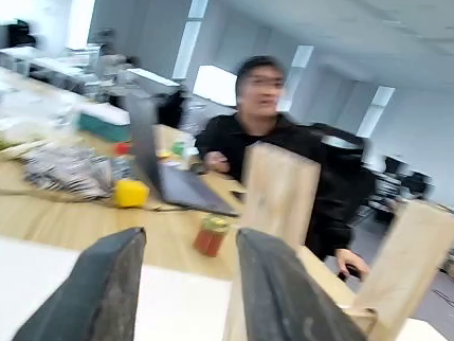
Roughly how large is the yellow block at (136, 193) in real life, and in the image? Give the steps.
Real size ≈ 6.9 cm
Edges: (115, 193), (148, 193)
Size in pixels = 148 - 115 = 33 px
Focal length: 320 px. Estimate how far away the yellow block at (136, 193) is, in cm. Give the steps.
Depth = focal length × real size / size in pixels = 320 × 6.9 / 33 = 66.9 cm
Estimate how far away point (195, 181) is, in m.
1.00
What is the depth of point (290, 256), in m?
0.08
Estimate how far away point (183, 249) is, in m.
0.58
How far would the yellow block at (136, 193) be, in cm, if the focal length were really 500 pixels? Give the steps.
Depth = focal length × real size / size in pixels = 500 × 6.9 / 33 = 104.5 cm
